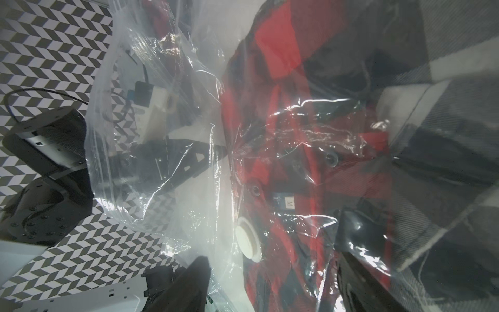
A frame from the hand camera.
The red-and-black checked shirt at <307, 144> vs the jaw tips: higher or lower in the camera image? Higher
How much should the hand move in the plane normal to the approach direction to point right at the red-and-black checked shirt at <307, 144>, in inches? Right by 1.4 in and up by 1.5 in
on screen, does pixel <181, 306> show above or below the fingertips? Below
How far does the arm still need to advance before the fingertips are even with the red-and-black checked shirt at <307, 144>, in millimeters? ~65 mm
